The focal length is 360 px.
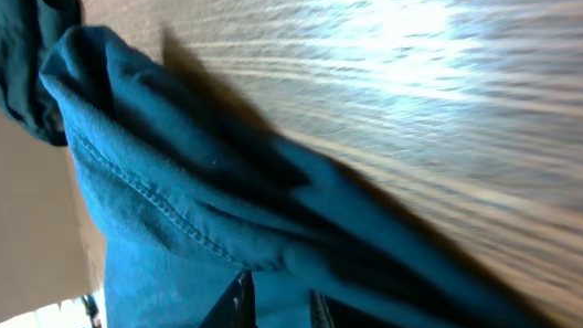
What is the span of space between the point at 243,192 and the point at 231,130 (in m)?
0.029

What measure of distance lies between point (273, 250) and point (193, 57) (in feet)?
0.285

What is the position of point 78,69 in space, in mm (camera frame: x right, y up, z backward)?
(-78, 35, -130)

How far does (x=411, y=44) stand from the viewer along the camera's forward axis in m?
0.066

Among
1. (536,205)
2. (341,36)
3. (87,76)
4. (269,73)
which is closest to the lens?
(536,205)

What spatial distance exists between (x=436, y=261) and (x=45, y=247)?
91.7 cm

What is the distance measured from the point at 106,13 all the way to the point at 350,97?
212mm

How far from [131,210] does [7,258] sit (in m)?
0.836

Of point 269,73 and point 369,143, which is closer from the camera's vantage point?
point 369,143

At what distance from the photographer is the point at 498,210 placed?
0.197ft

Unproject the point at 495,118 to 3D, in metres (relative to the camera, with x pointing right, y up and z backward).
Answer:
(0.033, 0.007, -0.057)

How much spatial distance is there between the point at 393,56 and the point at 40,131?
17.52 inches

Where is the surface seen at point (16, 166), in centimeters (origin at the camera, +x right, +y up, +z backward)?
(-56.0, -0.4, -72.1)

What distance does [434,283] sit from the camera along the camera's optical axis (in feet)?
0.234

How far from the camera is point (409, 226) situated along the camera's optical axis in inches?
2.96

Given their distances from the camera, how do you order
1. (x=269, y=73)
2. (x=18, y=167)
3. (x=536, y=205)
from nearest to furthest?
(x=536, y=205)
(x=269, y=73)
(x=18, y=167)

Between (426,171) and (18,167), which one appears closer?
(426,171)

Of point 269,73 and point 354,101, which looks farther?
point 269,73

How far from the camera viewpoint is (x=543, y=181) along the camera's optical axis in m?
0.054

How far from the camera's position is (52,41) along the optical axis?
0.301 meters

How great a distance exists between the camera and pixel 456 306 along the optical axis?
6.9 centimetres

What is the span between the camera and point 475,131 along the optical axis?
6.0 cm

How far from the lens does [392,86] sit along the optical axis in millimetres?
71
